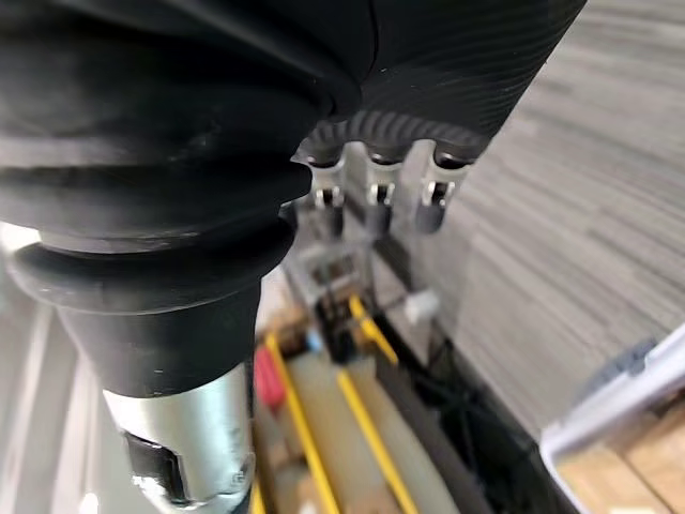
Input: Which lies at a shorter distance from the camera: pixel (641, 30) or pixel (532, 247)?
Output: pixel (641, 30)
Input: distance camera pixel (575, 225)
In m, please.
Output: 0.827m
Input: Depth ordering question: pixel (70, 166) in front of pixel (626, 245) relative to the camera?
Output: yes
